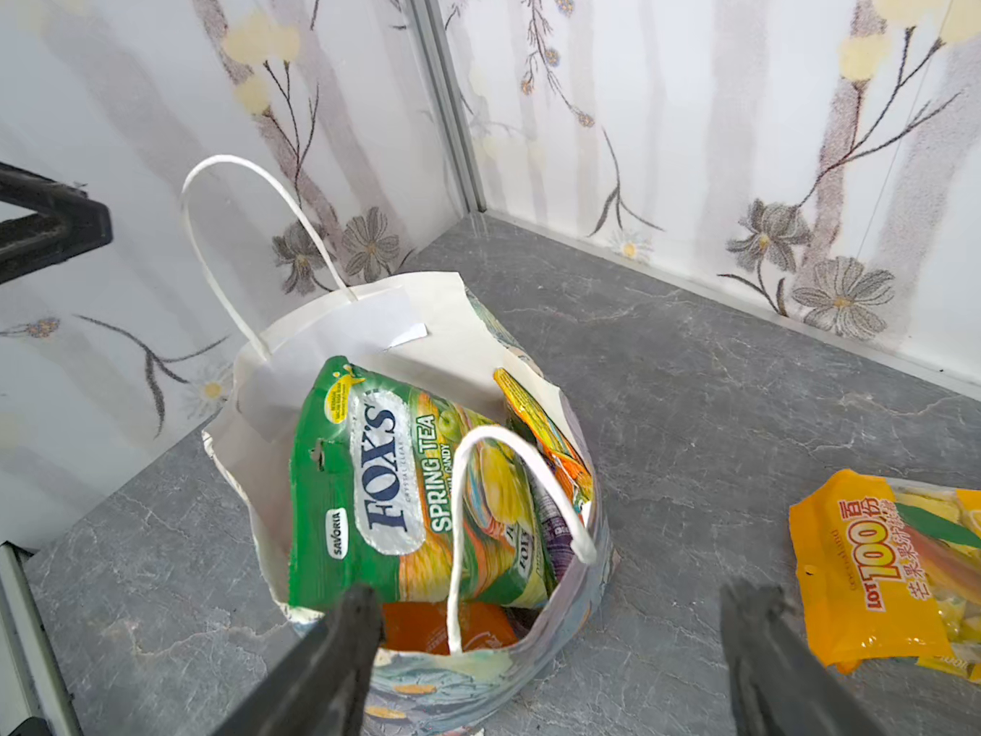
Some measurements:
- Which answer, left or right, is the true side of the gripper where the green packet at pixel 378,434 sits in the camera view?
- Left.
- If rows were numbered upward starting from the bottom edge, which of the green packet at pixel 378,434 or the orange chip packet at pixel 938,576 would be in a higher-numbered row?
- The green packet.
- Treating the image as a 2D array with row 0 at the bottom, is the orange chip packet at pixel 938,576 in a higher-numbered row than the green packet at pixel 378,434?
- No.
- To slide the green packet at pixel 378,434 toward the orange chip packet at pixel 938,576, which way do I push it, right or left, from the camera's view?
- Right.
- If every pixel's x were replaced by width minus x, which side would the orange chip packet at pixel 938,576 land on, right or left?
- Left.
